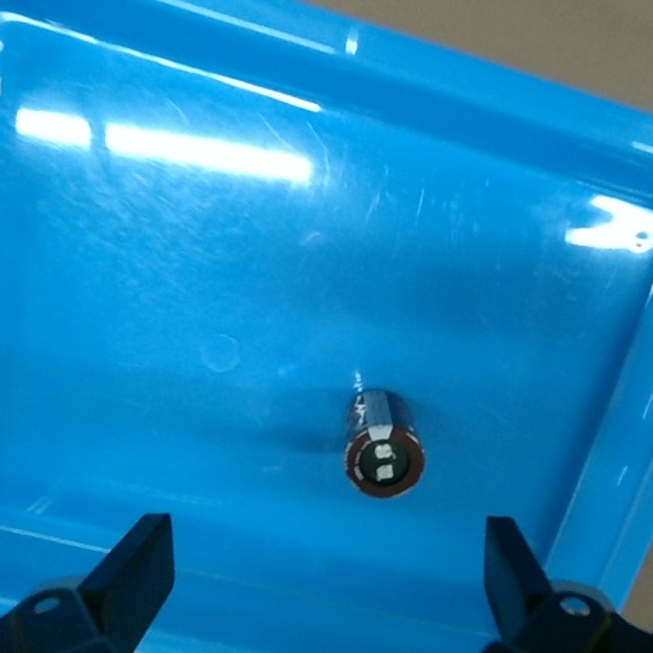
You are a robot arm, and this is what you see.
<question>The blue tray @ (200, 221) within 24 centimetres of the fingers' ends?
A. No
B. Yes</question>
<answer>B. Yes</answer>
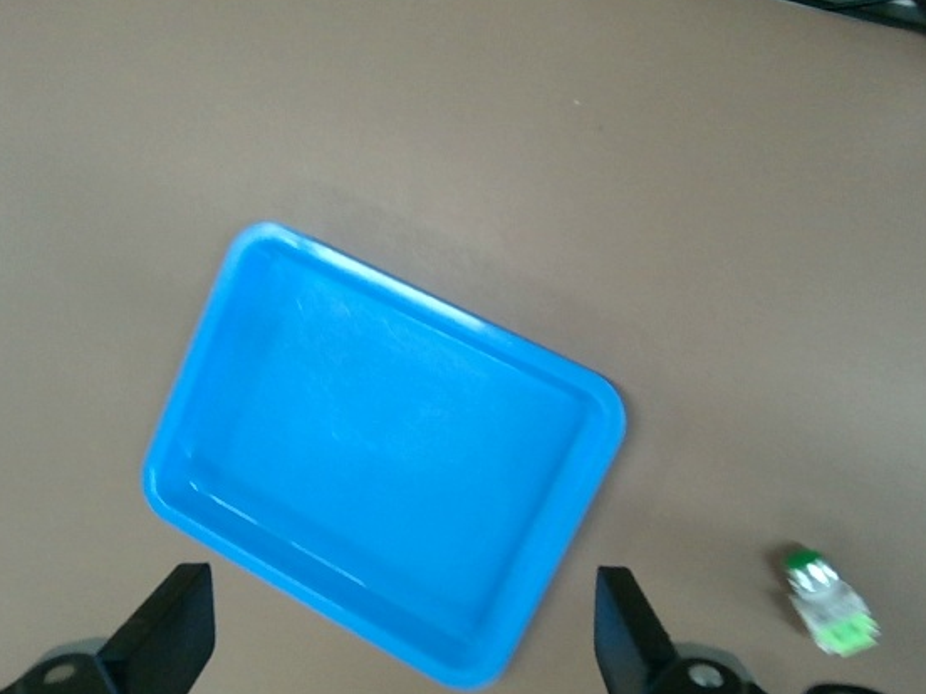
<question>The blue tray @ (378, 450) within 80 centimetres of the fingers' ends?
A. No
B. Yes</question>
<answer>B. Yes</answer>
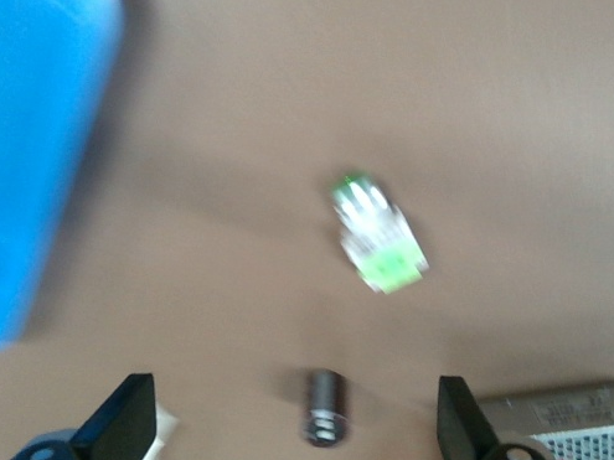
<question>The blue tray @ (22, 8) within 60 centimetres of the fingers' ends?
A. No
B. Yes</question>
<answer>B. Yes</answer>
